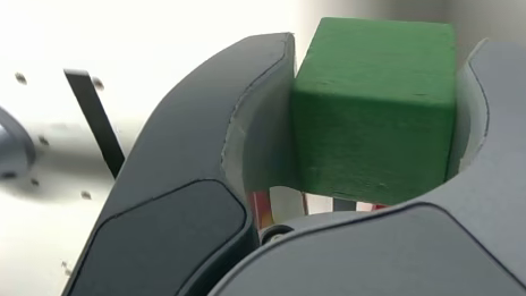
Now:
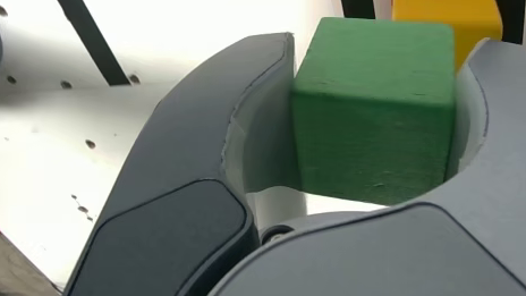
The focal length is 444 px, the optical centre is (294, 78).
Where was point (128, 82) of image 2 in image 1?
hidden
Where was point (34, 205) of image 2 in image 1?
[20, 261]
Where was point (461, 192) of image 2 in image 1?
on the gripper
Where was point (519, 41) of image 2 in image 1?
hidden
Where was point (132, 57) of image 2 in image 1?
hidden
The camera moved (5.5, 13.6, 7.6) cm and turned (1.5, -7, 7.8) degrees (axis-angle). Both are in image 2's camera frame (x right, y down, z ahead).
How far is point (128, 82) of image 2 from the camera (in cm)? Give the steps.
In image 1: hidden, so can't triangulate
Estimated depth ≈ 33.2 cm
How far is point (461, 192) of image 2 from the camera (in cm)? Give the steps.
In image 1: it moves with the camera, so can't triangulate
Estimated depth ≈ 6.4 cm
